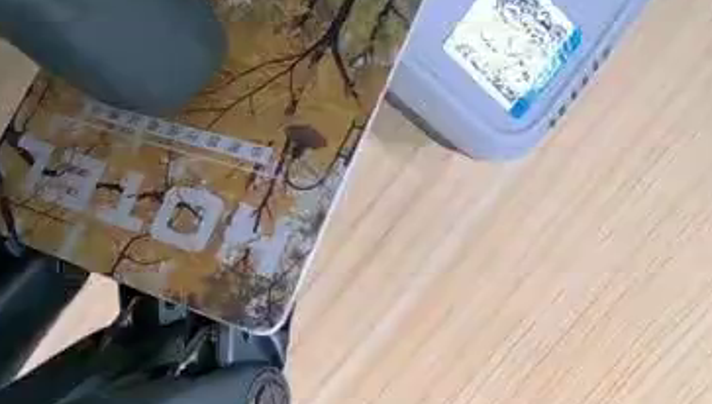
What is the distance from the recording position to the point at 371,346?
0.728 ft

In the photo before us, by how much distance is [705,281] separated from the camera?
0.264 m

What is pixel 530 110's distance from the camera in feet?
0.626

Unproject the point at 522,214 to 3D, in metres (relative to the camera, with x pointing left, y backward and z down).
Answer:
(-0.042, -0.230, 0.003)

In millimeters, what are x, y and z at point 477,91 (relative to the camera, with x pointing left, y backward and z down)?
(-24, -184, -23)

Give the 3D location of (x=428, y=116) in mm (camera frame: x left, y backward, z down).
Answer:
(-15, -188, -18)

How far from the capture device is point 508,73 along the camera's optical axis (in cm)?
18.6

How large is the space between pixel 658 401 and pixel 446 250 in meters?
0.095

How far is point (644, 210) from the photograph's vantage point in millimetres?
247

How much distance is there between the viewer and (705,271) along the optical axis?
0.864ft

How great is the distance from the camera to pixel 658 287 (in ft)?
0.845

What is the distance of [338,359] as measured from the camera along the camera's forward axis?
21.9 centimetres

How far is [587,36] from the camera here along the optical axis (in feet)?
0.629

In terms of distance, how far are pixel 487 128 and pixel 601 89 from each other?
5.4 centimetres
